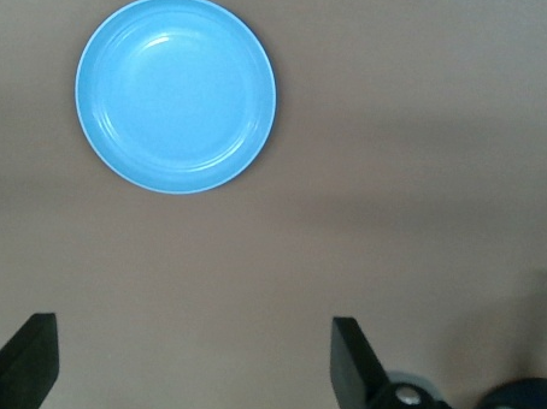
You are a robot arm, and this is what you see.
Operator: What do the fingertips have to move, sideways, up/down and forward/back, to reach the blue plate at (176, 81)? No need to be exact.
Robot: 4 centimeters left / 10 centimeters up / 32 centimeters forward
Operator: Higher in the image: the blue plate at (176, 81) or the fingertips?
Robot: the blue plate at (176, 81)
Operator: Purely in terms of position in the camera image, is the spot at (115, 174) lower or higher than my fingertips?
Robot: higher
